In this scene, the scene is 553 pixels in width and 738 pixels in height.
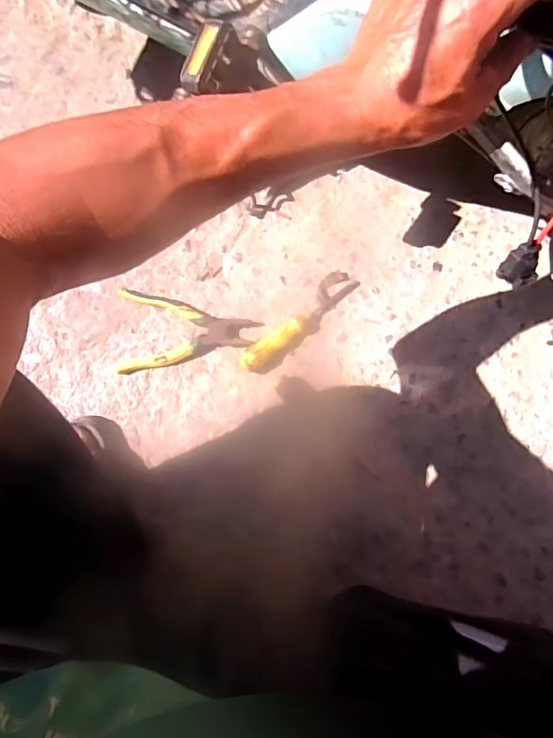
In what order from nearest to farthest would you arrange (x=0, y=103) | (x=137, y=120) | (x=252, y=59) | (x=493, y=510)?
(x=137, y=120), (x=252, y=59), (x=493, y=510), (x=0, y=103)

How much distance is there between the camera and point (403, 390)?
66.7 cm

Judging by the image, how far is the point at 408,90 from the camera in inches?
10.54

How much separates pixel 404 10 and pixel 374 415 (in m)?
0.481

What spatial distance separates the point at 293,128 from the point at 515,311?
536mm

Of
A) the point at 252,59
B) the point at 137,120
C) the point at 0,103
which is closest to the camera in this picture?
the point at 137,120

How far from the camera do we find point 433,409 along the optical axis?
0.669 m

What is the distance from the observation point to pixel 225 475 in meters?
0.667

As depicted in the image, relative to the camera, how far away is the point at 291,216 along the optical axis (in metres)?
0.695

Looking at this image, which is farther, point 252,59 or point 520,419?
point 520,419

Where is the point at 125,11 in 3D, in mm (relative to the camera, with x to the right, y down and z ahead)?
(-169, -404, 544)

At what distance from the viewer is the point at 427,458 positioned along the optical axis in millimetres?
657

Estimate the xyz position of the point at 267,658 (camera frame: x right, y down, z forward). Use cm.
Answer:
(-1.0, 38.3, 61.9)

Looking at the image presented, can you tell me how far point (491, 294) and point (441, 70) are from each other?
479 millimetres

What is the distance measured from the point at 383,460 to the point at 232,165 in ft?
1.581

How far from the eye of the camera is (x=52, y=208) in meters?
0.245

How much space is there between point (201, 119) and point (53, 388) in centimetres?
51.8

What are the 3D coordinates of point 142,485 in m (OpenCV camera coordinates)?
(-0.179, 0.158, 0.643)

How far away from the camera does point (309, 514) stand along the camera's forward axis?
65.4 cm

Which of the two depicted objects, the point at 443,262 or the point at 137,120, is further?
the point at 443,262

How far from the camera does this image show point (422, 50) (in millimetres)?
257

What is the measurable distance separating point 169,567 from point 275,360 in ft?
1.030

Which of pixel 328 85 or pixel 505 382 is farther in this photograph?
pixel 505 382
